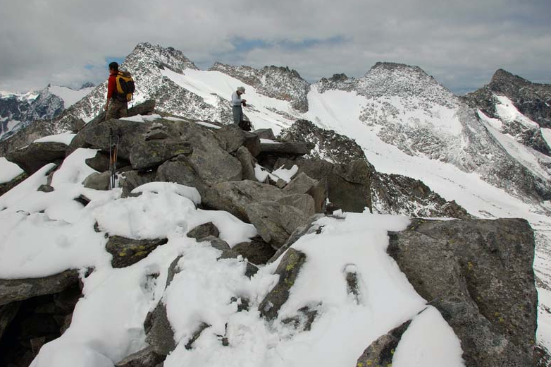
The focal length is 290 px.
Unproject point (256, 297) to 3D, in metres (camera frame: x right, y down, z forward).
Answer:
(-0.37, 2.13, 5.49)

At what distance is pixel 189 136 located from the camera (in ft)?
44.1

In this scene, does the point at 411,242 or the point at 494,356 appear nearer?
the point at 494,356

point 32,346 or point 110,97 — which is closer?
point 32,346

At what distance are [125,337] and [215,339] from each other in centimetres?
254

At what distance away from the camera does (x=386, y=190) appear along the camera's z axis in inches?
1505

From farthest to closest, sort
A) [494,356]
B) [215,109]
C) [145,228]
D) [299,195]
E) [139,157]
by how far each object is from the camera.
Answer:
1. [215,109]
2. [139,157]
3. [299,195]
4. [145,228]
5. [494,356]

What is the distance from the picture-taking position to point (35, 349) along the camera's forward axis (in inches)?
304

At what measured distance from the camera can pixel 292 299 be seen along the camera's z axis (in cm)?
520

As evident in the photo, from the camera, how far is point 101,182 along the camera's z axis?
1178 centimetres

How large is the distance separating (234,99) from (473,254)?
14.8 m

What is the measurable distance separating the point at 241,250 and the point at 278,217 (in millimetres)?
1445

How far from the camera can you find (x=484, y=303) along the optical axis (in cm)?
538

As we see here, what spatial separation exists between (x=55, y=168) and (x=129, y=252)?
31.5ft

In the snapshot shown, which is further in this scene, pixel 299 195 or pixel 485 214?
pixel 485 214

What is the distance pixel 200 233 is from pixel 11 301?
16.0ft

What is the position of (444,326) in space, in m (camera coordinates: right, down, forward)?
(2.28, 1.93, 3.99)

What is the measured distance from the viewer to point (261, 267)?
713cm

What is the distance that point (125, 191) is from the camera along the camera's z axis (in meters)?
10.7

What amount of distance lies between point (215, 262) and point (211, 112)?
60.3 meters

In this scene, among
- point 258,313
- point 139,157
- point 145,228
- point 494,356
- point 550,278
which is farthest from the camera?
point 550,278

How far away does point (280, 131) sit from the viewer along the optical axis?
50277mm

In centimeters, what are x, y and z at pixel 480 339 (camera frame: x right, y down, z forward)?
(263, 201, 380)
